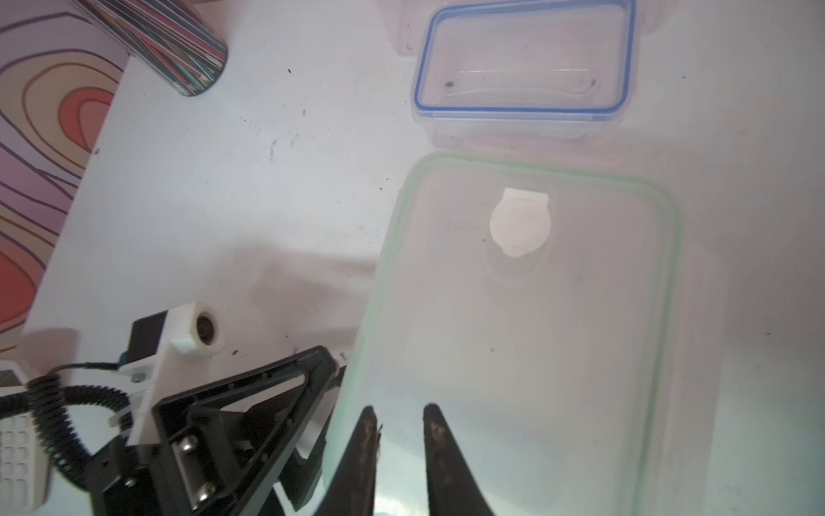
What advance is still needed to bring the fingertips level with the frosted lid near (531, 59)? about 232 mm
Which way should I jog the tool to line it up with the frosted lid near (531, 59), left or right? right
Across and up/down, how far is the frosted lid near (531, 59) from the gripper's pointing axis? right 112 mm and up 119 mm
